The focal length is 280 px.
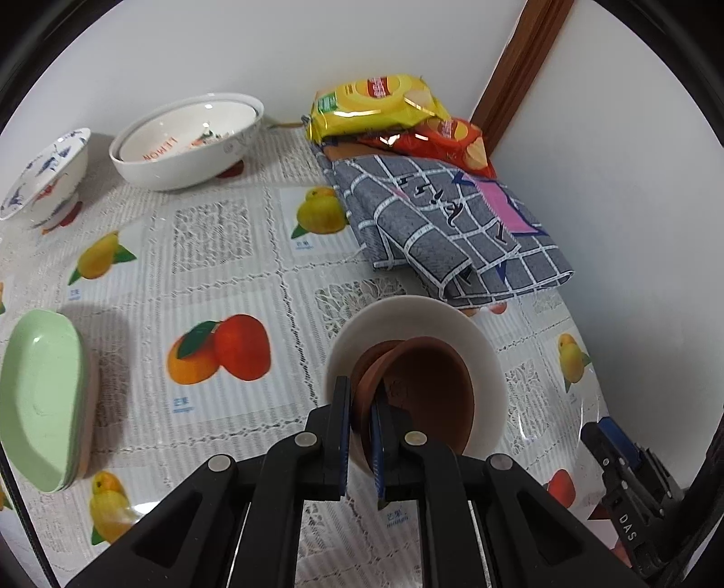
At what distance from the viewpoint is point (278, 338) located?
0.20 meters

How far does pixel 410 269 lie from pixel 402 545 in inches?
9.47

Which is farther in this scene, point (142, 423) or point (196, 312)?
point (196, 312)

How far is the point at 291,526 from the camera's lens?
0.05m

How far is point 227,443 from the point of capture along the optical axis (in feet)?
0.53

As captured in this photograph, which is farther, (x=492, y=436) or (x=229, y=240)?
(x=229, y=240)

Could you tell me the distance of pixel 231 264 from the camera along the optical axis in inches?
8.76

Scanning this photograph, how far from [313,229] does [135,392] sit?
21.9 cm

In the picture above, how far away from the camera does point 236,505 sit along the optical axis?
58 millimetres

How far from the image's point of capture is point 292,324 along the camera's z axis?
21.2cm

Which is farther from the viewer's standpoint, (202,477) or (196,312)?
(196,312)

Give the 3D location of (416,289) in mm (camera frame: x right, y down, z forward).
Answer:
(53, -23, 248)

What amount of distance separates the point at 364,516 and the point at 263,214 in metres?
0.28

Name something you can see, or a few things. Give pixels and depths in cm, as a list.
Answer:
- big bowl [159,149]: 25.3 cm
- tilted brown bowl [426,389]: 13.3 cm
- white bowl [487,358]: 17.7 cm

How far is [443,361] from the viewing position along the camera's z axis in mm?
126

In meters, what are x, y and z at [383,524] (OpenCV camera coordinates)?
(0.019, 0.149, 0.156)

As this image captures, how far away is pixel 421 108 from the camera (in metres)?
0.27

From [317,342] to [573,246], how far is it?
470mm
